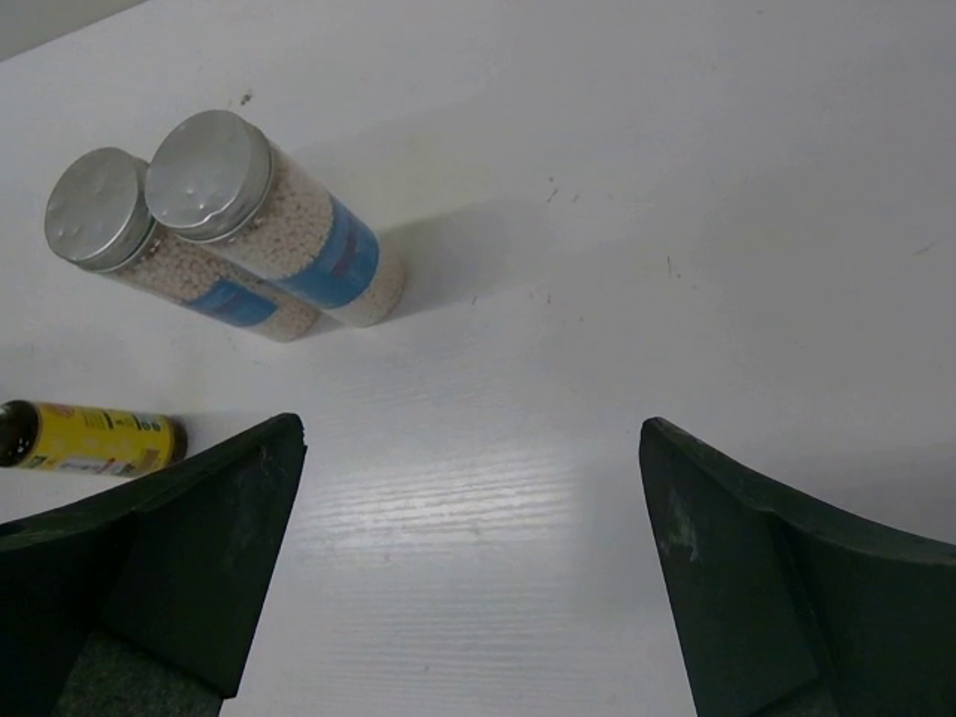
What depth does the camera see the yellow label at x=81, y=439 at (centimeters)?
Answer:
33.2 cm
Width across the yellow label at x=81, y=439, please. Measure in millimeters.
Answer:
37 mm
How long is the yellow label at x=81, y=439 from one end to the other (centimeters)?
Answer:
8.3 cm
